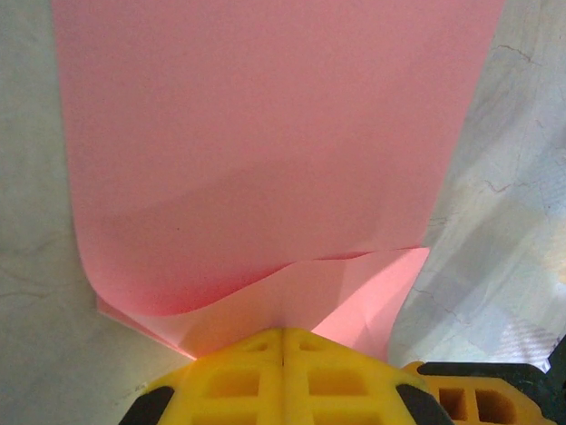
camera-nearest of the spot at pixel 449,286 and the spot at pixel 209,130:
the spot at pixel 209,130
camera-nearest of the spot at pixel 394,82 and the spot at pixel 51,320:
the spot at pixel 51,320
depth to the spot at pixel 264,378:
6.6 cm
the spot at pixel 292,84 z-depth:
6.8 cm
Euclidean the spot at pixel 394,82–the spot at pixel 265,374:
7.1 cm
the spot at pixel 265,374 depth from viewpoint:
6.7 cm
